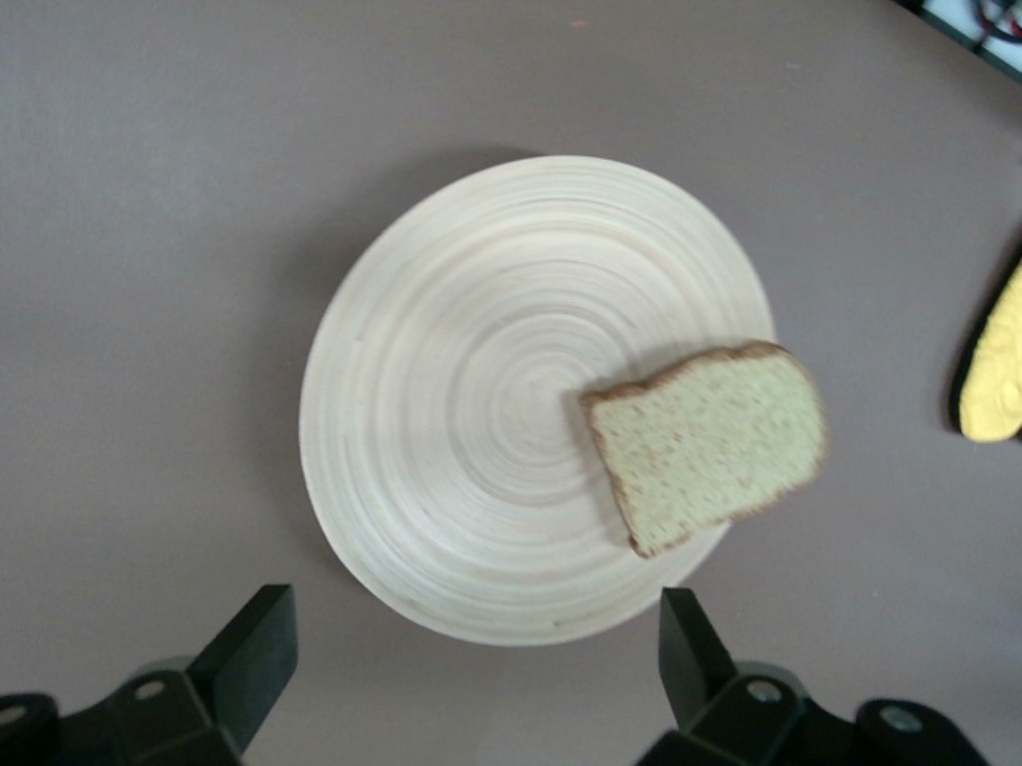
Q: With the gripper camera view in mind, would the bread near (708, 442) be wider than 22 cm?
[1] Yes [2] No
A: [2] No
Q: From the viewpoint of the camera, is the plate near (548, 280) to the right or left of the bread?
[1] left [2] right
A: [1] left
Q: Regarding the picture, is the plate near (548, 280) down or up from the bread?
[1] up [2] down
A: [1] up
